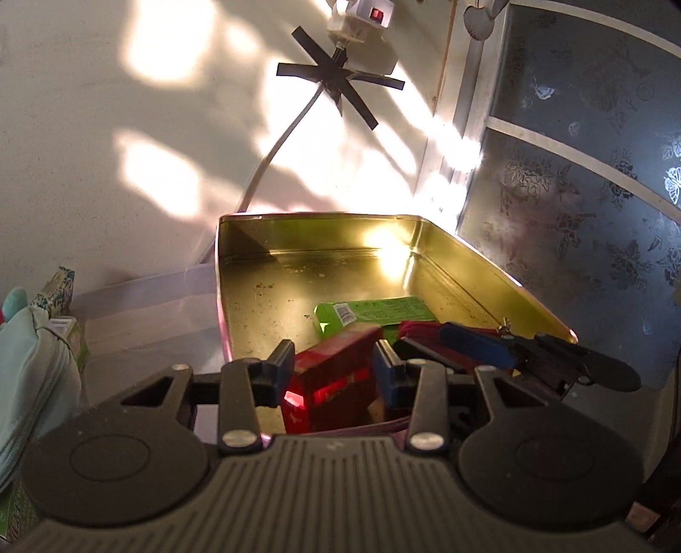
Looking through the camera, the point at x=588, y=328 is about 426 millimeters away.
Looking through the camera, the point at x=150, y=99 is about 255 millimeters away.
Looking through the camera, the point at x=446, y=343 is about 201 millimeters away.
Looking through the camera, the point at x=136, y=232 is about 321 millimeters away.
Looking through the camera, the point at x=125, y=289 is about 314 millimeters away.
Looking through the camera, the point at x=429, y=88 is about 492 millimeters away.
